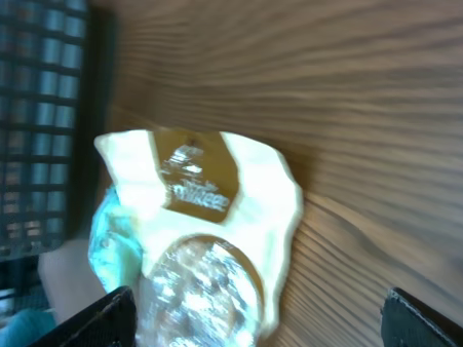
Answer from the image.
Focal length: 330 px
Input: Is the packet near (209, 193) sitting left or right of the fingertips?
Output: left
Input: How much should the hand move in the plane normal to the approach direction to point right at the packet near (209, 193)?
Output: 3.0 centimeters to the left and 2.1 centimeters down
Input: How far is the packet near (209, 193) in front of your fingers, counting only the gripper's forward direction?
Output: 11.5 centimeters
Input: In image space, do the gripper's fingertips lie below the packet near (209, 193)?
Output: yes
